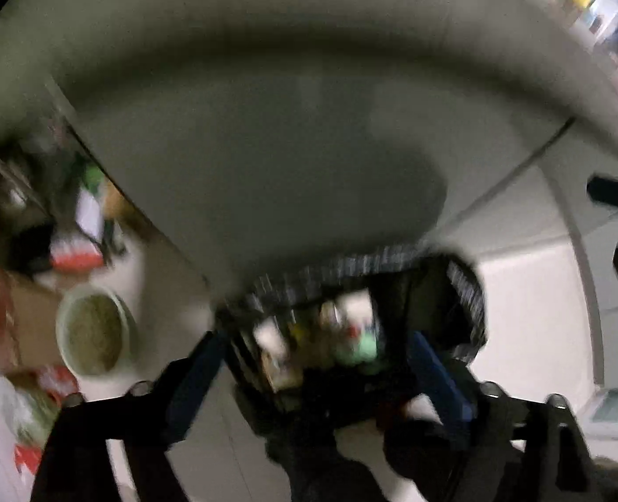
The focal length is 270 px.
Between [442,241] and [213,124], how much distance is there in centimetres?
47.9

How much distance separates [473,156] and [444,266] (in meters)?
0.274

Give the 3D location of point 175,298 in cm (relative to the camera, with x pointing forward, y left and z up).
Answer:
(71.9, 39.2, -13.4)

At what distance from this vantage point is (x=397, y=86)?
0.385ft

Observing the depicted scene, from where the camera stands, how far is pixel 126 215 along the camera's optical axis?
1.903 ft

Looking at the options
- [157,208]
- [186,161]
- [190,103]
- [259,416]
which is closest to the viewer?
[190,103]

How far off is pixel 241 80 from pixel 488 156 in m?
0.218

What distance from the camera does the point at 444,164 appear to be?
20.8cm

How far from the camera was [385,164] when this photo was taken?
20.1 centimetres

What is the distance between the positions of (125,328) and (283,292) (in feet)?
1.771

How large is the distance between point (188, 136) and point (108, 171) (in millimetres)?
66

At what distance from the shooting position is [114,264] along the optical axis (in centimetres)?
72.6

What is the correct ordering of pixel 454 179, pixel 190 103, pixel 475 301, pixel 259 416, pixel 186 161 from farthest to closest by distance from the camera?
1. pixel 475 301
2. pixel 259 416
3. pixel 454 179
4. pixel 186 161
5. pixel 190 103

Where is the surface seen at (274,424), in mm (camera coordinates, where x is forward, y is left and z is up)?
(321, 50, -240)

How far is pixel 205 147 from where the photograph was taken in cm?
14.6

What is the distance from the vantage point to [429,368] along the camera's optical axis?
0.091 metres

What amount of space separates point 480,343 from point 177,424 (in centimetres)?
46.2

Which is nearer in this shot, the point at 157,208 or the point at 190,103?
the point at 190,103

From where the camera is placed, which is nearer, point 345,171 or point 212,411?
point 345,171

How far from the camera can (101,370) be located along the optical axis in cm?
57.9

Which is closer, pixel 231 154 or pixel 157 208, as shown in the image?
pixel 231 154

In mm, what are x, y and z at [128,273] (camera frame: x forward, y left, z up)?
(725, 575, -64)

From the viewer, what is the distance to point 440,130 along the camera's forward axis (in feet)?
0.524
